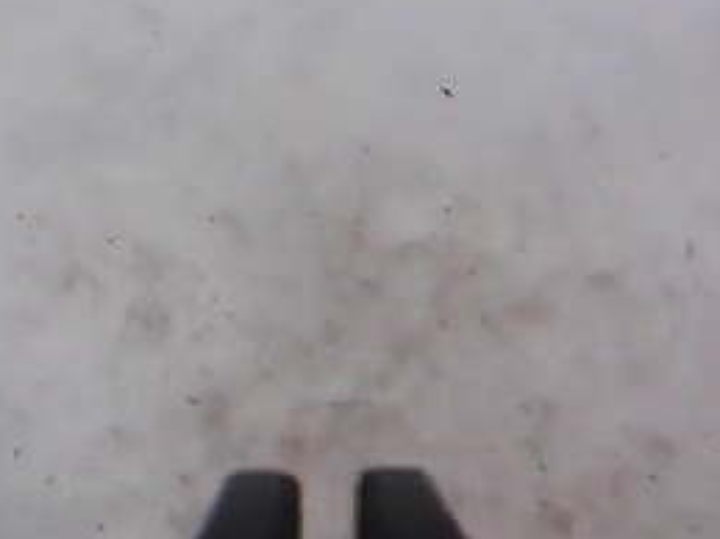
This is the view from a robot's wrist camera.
- From the camera, how far is pixel <679, 512>? Reply in plain English.
- Looks like 31.2 cm.
- From the camera, how far is pixel <587, 537>? Reply in plain English.
- Looks like 31.2 cm.
- From the camera, how far is pixel <82, 434>? Reply in plain English.
- Looks like 33.4 cm.
- From the camera, how far is pixel <404, 309>? Reply in plain English.
- Looks like 33.9 cm.
- From the camera, how far is pixel <498, 112>? Reply in plain English.
- Looks like 35.8 cm.
- From the camera, how far is pixel <540, 6>? Reply in plain English.
- Looks like 37.0 cm.
- Calculate the distance from pixel <159, 118> to pixel <679, 512>. Reply in plain English.
- ~16.8 cm
- how far pixel <587, 537> from pixel <82, 434>
Reply in plain English.
- They're about 12.3 cm apart.
